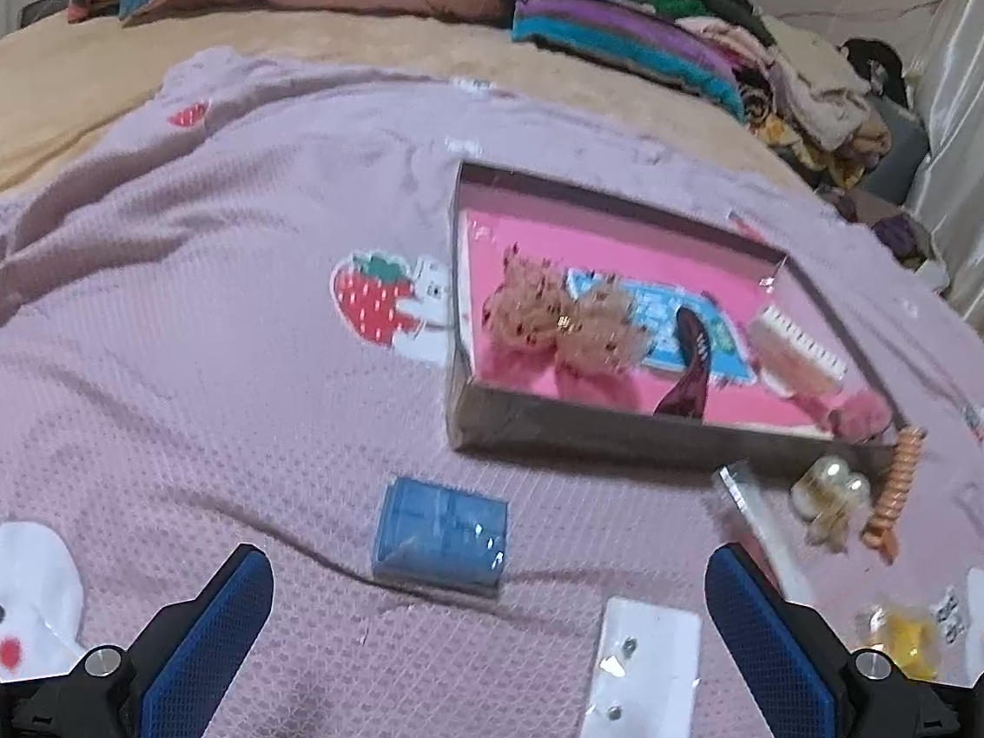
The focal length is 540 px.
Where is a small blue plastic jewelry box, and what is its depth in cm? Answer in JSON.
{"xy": [440, 536], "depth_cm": 17.2}
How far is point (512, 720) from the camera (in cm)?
15.7
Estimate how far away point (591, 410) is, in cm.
21.2
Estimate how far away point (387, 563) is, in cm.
17.0
